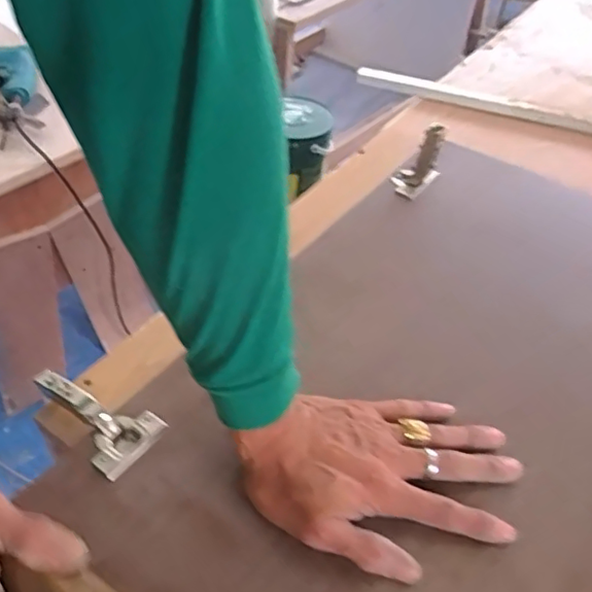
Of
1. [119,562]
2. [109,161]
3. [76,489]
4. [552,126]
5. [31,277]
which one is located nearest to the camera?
[109,161]

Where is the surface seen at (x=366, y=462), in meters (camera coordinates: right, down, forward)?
(0.046, 0.116, 0.409)

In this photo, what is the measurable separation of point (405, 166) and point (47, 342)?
0.740 m

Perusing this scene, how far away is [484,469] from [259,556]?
0.563 feet

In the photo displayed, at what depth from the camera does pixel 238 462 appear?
429mm

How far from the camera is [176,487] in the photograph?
417mm

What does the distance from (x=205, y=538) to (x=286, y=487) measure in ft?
0.220

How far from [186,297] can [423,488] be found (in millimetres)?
218

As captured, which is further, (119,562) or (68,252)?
(68,252)

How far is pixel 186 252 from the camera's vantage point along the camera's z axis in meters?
0.311

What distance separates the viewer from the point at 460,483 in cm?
43.5

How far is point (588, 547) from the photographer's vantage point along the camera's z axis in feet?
1.414

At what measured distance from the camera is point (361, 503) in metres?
0.394

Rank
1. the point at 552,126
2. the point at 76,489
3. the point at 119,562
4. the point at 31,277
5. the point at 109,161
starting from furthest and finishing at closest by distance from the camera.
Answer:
the point at 31,277
the point at 552,126
the point at 76,489
the point at 119,562
the point at 109,161

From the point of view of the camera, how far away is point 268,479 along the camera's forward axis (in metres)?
0.398

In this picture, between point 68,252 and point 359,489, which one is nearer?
point 359,489

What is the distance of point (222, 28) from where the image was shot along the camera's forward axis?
261 millimetres

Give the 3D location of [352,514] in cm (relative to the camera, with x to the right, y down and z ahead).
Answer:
(3.6, 14.8, 39.6)

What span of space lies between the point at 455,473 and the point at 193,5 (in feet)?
1.118

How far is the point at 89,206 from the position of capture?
96.4cm

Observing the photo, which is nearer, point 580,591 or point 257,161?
point 257,161

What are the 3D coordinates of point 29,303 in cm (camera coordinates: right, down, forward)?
(-48.7, 1.5, 102.5)

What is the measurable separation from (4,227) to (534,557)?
3.106 ft
